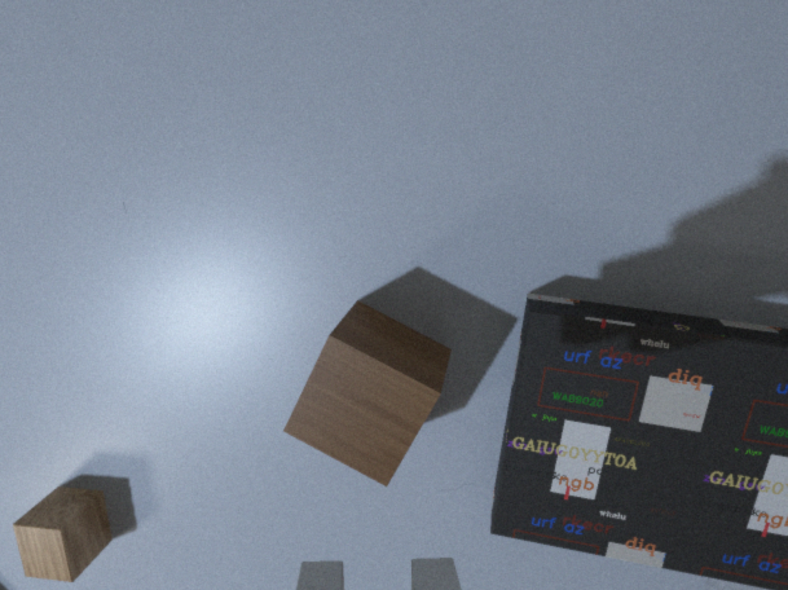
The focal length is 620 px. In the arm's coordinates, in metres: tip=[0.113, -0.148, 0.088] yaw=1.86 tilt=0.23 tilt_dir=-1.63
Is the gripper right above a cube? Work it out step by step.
Cube: pixel (369, 392)
Where the gripper would land: (434, 378)
Error right in the image ≈ -0.017 m
Error up in the image ≈ 0.011 m, after correcting for the viewing angle (in raw pixels, the point is below the landing spot)
Image right, in the arm's axes = (cos(yaw), sin(yaw)) = (cos(1.86), sin(1.86)) = (-0.285, 0.958)
Image up, in the arm's axes = (-sin(yaw), cos(yaw)) = (-0.958, -0.285)
Move = error right · image right + error up · image up = -0.017 · (-0.285, 0.958) + 0.011 · (-0.958, -0.285) = (-0.006, -0.019) m
Goal = tip + move = (0.113, -0.148) + (-0.006, -0.019) = (0.107, -0.167) m
Distance to move = √((-0.006)² + (-0.019)²) = 0.01992 m
Lined up (within 0.02 m)? 0.01992 < 0.02, so yes
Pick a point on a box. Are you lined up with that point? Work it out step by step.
Box: pixel (648, 440)
Where the gripper would land: (434, 378)
Error right in the image ≈ 0.076 m
Error up in the image ≈ -0.009 m
Image right, in the arm's axes = (cos(yaw), sin(yaw)) = (cos(1.86), sin(1.86)) = (-0.285, 0.958)
Image up, in the arm's axes = (-sin(yaw), cos(yaw)) = (-0.958, -0.285)
Move = error right · image right + error up · image up = 0.076 · (-0.285, 0.958) + (-0.009) · (-0.958, -0.285) = (-0.013, 0.075) m
Goal = tip + move = (0.113, -0.148) + (-0.013, 0.075) = (0.100, -0.073) m
Distance to move = √((-0.013)² + 0.075²) = 0.076 m
Lined up (within 0.02 m)? 0.076 ≥ 0.02, so no
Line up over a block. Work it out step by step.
Block: pixel (62, 533)
Where the gripper would land: (434, 378)
Error right in the image ≈ -0.158 m
Error up in the image ≈ -0.070 m
Image right, in the arm's axes = (cos(yaw), sin(yaw)) = (cos(1.86), sin(1.86)) = (-0.285, 0.958)
Image up, in the arm's axes = (-sin(yaw), cos(yaw)) = (-0.958, -0.285)
Move = error right · image right + error up · image up = -0.158 · (-0.285, 0.958) + (-0.070) · (-0.958, -0.285) = (0.112, -0.131) m
Goal = tip + move = (0.113, -0.148) + (0.112, -0.131) = (0.225, -0.279) m
Distance to move = √(0.112² + (-0.131)²) = 0.172 m
Lined up before the move (within 0.02 m)? 0.172 ≥ 0.02, so no
